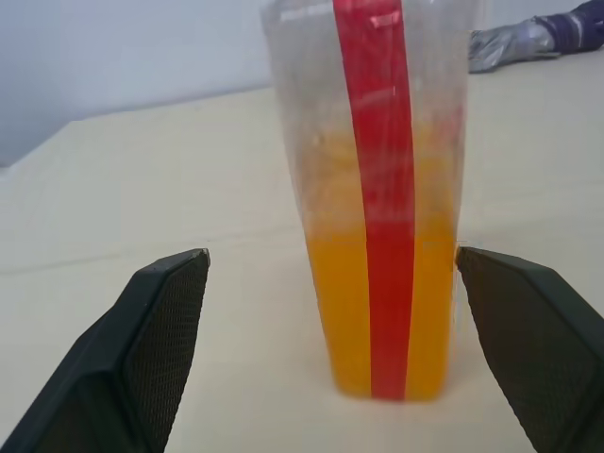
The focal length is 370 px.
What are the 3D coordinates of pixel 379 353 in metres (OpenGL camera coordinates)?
(0.025, -0.040, -0.119)

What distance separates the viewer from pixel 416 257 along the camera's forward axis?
100mm

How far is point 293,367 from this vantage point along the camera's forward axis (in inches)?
5.69

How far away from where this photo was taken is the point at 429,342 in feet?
0.38

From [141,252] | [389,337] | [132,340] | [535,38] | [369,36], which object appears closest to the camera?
[132,340]

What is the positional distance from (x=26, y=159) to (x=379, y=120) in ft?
1.58

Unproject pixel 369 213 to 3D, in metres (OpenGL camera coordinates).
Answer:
(0.017, 0.004, -0.098)

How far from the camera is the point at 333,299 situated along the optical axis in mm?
113

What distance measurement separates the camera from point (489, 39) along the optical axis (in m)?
0.41

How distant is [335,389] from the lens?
0.14m

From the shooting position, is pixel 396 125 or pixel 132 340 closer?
pixel 132 340

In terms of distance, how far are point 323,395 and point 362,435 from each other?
1.9cm

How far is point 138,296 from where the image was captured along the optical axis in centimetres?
6.9

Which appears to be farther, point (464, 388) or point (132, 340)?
point (464, 388)

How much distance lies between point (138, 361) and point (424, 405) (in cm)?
10.3

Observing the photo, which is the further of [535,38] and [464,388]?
[535,38]

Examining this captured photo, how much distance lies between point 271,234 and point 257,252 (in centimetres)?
1.7

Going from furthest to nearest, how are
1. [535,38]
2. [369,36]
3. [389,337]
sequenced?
[535,38], [389,337], [369,36]

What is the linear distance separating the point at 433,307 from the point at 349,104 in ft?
0.20

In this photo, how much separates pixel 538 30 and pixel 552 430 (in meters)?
0.48

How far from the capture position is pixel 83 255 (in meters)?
0.24

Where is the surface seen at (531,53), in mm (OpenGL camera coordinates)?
(260, 200, -418)

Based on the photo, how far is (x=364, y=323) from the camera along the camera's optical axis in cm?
11.4
